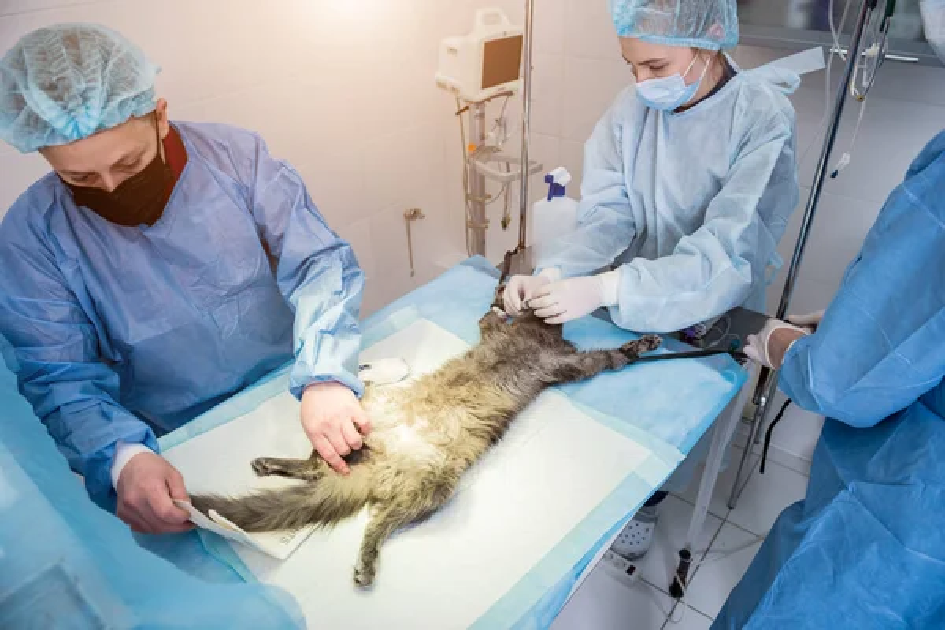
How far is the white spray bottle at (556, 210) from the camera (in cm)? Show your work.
Edges: (551, 169), (545, 258)
Physical size ≈ 31.2 cm
Size in the image = √((551 - 545)² + (258 - 169)²) = 89 px
Focal length ≈ 600 px
Depth = focal length · physical size / size in the image = 600 · 31.2 / 89 = 210.3 cm
